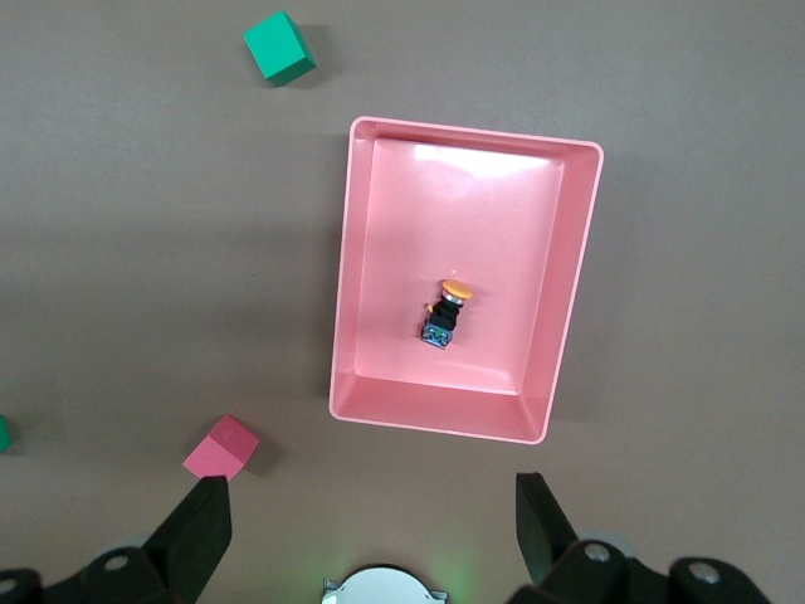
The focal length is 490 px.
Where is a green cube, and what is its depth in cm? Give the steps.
Location: (278, 47)
Edges: (257, 61), (302, 37)
Size in pixels = sqrt((302 - 257)^2 + (61 - 37)^2) = 51 px
True size ≈ 5.3 cm
Depth = focal length * true size / size in pixels = 490 * 5.3 / 51 = 50.9 cm
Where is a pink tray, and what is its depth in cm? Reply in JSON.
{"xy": [482, 208], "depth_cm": 56.7}
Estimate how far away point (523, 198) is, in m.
0.560
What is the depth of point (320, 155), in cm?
56.4
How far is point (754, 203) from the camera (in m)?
0.544
